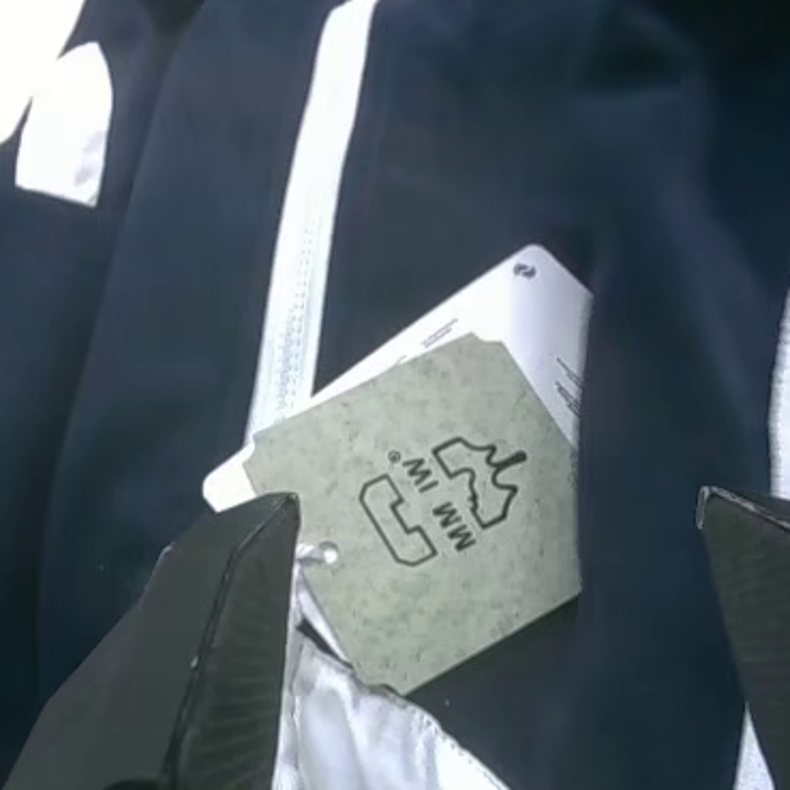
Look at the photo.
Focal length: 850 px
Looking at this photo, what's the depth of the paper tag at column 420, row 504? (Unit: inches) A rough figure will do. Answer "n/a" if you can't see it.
7 inches.
